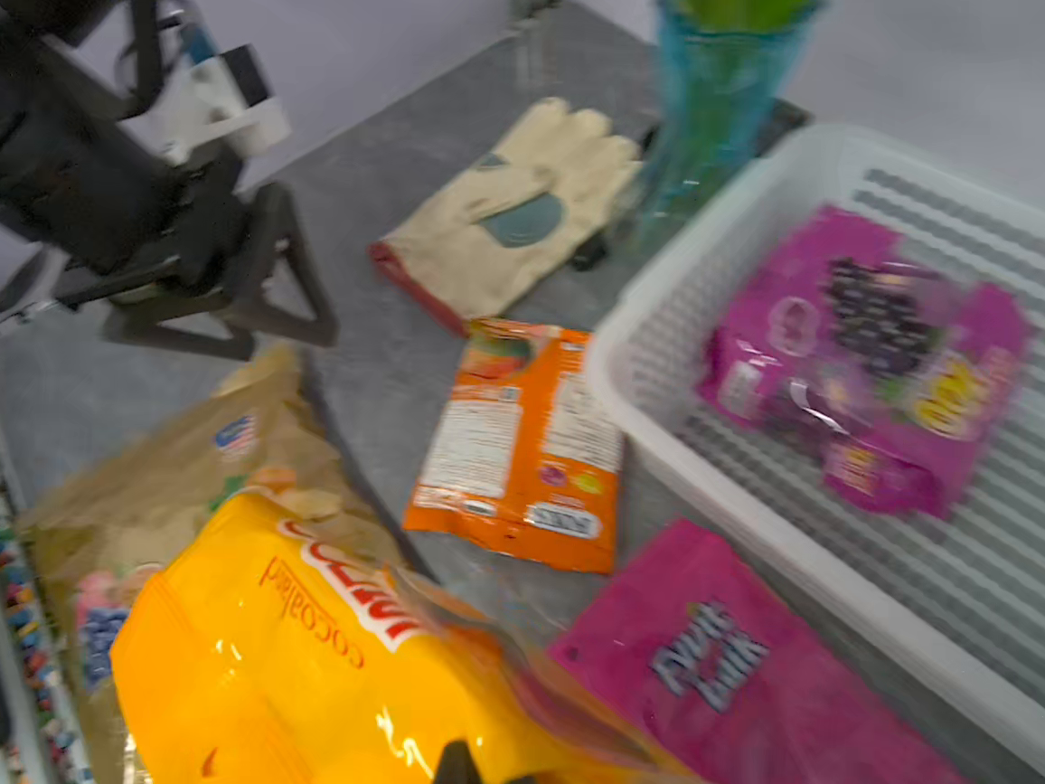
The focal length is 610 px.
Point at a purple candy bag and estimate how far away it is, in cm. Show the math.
Position in the image: (870, 362)
Opposite edges: (815, 456), (916, 266)
Span in the image = sqrt((916 - 815)**2 + (456 - 266)**2) = 215 px
Actual span ~ 12.5 cm
Depth = focal length * actual span / span in the image = 610 * 12.5 / 215 = 35.5 cm
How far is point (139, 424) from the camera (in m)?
0.472
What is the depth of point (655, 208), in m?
0.412
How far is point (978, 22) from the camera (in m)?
0.419
